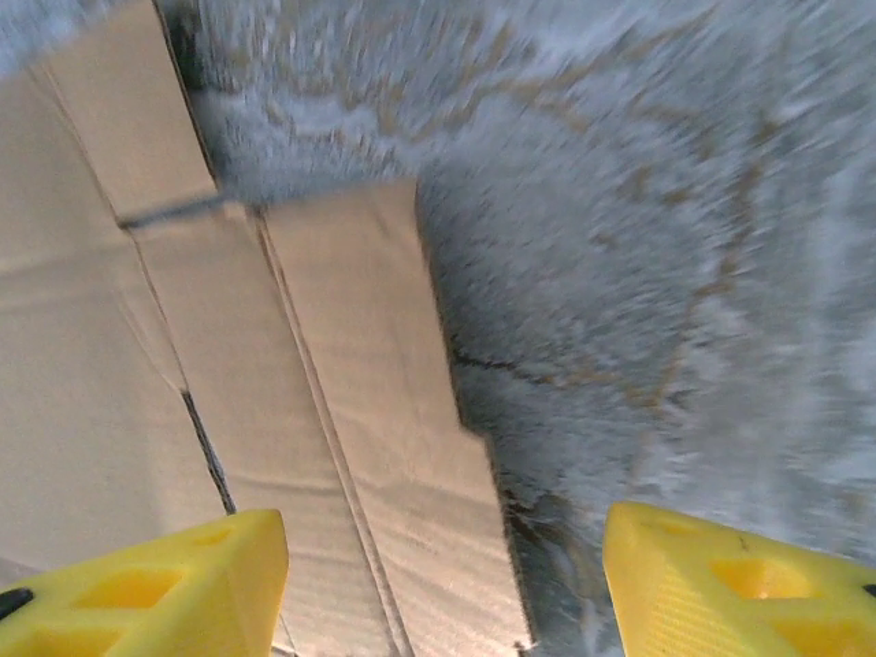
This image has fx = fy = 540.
Depth-wise, along the approach, the cardboard located at (211, 363) lies in front of the fingers by 0.067 meters.
With respect to the fingers, the cardboard located at (211, 363) is located on the left.
